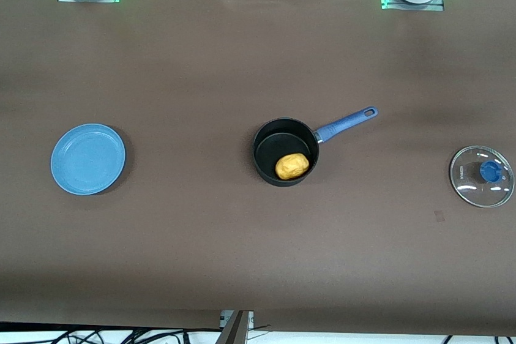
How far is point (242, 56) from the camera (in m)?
1.195
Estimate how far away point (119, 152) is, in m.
1.088
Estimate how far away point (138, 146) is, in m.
1.104
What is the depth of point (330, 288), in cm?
98.4
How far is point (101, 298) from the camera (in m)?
0.979
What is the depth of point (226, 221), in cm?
103.7
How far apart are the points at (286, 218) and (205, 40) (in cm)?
58.1
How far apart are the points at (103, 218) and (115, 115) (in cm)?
29.0
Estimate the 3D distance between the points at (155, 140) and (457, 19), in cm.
98.3
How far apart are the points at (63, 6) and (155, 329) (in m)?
0.988
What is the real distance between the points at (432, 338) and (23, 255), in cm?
102.6
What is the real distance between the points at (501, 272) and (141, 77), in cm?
109.2
